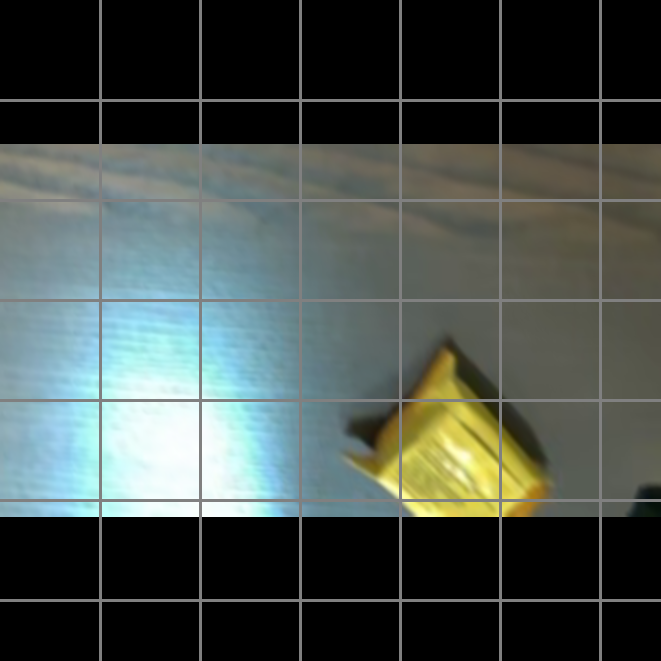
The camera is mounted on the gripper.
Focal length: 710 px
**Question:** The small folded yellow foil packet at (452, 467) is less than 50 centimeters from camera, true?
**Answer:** yes

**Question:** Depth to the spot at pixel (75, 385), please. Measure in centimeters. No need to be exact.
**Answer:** ~29 centimeters

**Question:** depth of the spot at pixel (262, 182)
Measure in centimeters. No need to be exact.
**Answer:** ~27 centimeters

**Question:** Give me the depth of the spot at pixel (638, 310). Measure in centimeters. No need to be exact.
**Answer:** ~30 centimeters

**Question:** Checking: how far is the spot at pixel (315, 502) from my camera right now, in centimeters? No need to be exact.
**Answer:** ~31 centimeters

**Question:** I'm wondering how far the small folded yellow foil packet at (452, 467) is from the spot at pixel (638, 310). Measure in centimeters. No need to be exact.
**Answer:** ~10 centimeters

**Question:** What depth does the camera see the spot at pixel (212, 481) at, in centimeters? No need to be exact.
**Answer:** ~31 centimeters

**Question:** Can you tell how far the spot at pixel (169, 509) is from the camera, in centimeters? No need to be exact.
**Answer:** ~31 centimeters

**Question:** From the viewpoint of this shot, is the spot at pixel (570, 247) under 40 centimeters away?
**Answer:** yes

